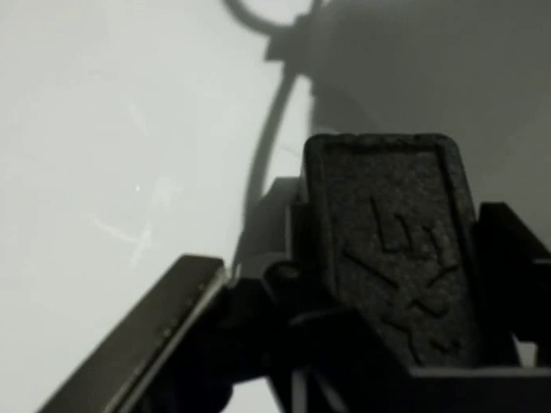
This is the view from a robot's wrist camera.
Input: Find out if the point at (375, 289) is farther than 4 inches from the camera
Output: Yes
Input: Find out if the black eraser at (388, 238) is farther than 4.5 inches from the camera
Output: Yes
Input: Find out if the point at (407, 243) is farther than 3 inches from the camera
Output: Yes
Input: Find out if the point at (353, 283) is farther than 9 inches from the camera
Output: No
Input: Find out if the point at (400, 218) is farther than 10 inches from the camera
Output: No
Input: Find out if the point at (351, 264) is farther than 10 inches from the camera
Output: No
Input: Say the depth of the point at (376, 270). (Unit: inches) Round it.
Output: I'd say 6 inches.
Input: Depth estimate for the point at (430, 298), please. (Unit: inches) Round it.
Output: The depth is 6 inches.
